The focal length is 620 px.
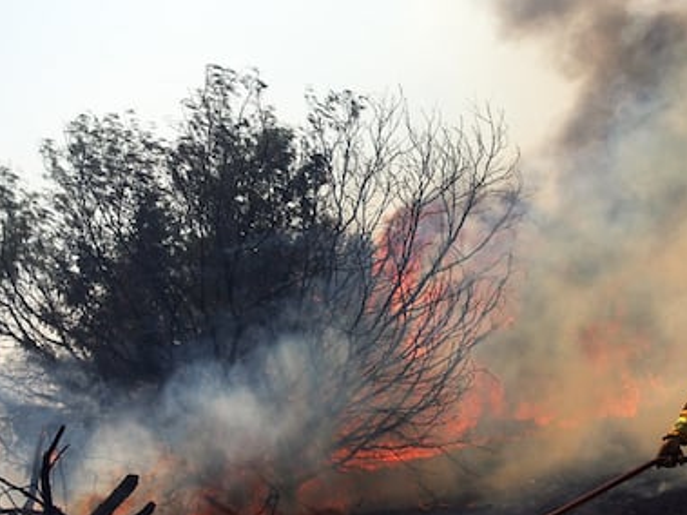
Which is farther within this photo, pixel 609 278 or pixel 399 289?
pixel 609 278

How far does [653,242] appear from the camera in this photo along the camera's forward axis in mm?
15446

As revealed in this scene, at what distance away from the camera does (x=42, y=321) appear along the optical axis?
10.8 metres

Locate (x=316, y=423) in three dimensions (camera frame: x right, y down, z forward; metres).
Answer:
(-0.40, 2.66, 9.74)

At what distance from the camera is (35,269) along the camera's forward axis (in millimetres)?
10842

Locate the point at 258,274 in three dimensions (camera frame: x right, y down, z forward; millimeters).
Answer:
(-1286, 320, 10067)

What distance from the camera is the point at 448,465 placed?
12.4 metres

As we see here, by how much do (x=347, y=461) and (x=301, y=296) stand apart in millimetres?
2772

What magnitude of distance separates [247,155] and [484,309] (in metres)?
4.54

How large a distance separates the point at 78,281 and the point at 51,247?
2.45ft

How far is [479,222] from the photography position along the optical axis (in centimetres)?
1039

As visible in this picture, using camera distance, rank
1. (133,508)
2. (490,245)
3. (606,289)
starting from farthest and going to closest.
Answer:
(606,289)
(490,245)
(133,508)

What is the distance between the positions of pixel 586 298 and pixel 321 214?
8608 millimetres

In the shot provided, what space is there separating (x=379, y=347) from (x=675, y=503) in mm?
4801

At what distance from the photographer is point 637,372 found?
14655 mm

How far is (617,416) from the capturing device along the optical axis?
13.9 m

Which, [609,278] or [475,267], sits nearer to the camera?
[475,267]

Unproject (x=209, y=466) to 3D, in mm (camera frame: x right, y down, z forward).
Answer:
(-2093, 3360, 9867)

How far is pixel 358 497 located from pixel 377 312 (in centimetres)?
379

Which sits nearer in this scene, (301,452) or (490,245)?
(301,452)

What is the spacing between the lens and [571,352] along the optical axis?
15.2 m

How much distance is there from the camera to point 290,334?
9.87 metres

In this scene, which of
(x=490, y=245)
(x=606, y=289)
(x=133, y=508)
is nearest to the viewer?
(x=133, y=508)
